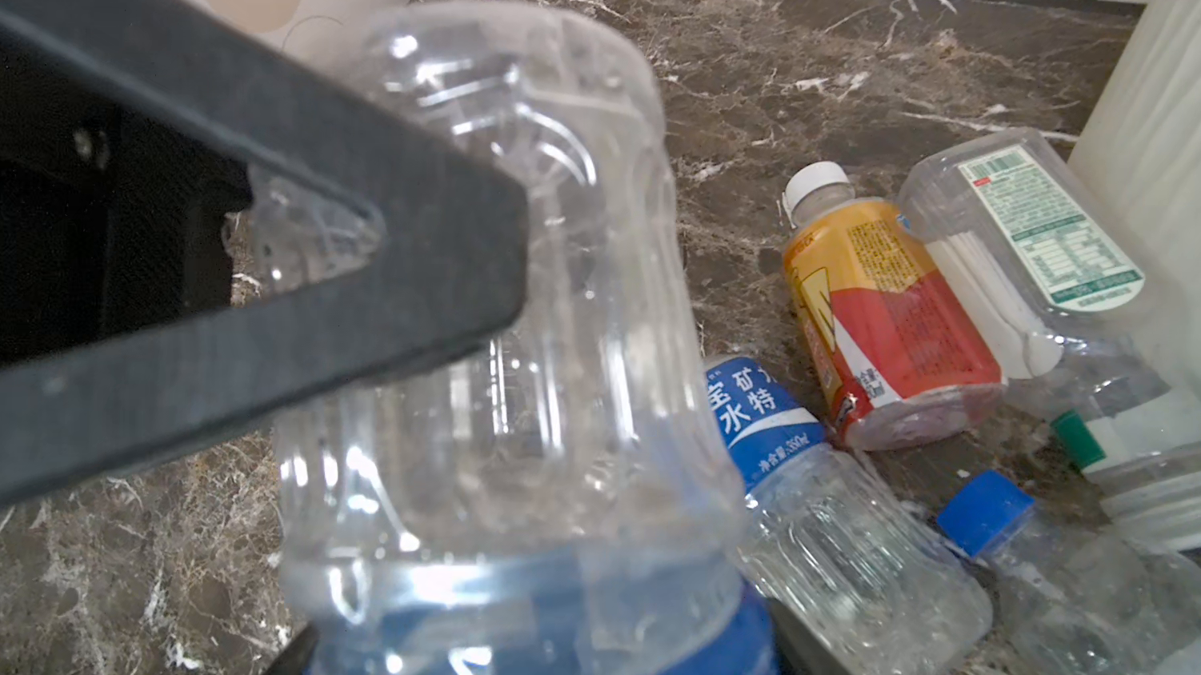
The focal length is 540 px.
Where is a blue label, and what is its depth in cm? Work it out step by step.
Location: (770, 429)
Endpoints: (719, 364), (785, 460)
Apparent size = √((785 - 719)² + (460 - 364)²) = 116 px
True size ≈ 4.4 cm
Distance = focal length · true size / apparent size = 540 · 4.4 / 116 = 20.5 cm
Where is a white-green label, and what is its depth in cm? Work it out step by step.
Location: (1079, 265)
Endpoints: (1018, 257), (1077, 202)
Apparent size = √((1077 - 1018)² + (257 - 202)²) = 81 px
True size ≈ 3.3 cm
Distance = focal length · true size / apparent size = 540 · 3.3 / 81 = 22.0 cm
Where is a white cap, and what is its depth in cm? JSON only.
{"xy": [823, 173], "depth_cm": 27.7}
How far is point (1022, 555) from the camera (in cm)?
19.0
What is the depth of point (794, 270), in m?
0.26
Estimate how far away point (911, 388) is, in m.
0.20
